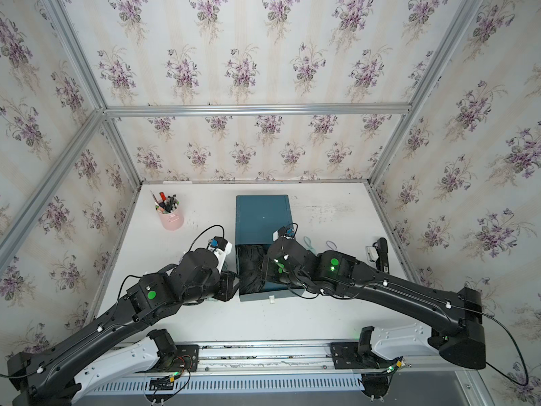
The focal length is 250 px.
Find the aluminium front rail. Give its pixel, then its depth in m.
(211, 359), 0.762 m
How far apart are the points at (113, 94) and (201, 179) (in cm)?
51.4
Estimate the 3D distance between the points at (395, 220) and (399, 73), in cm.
60.3
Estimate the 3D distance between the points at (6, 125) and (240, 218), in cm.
63.9
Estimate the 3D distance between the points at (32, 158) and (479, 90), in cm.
129.9
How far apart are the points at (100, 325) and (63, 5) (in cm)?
89.1
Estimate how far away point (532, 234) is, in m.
0.618
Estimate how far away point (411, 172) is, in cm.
100.4
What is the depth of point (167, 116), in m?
1.009
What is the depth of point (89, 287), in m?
0.894
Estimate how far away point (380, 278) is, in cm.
46.0
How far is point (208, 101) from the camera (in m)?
0.970
